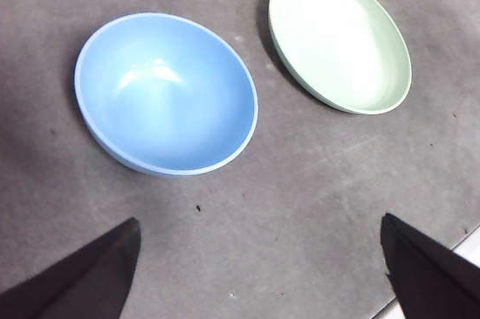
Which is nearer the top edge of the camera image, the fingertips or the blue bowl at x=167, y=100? the blue bowl at x=167, y=100
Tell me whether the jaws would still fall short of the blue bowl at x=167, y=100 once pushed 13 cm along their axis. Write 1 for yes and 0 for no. 1
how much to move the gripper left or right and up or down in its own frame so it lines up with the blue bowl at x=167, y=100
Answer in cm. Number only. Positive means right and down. -8.3, 2.3
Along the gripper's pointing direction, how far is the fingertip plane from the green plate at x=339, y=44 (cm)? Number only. 39.1
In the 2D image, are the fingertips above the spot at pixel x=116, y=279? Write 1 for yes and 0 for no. 1
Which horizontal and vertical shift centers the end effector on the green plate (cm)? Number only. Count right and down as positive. 9.5, -0.2
